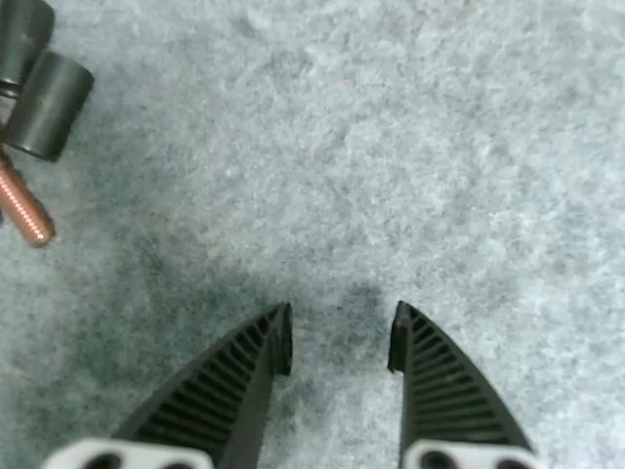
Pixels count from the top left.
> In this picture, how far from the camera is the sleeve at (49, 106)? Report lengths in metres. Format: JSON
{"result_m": 0.145}
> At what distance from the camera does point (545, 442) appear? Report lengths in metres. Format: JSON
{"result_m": 0.121}
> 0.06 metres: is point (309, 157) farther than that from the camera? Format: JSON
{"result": true}
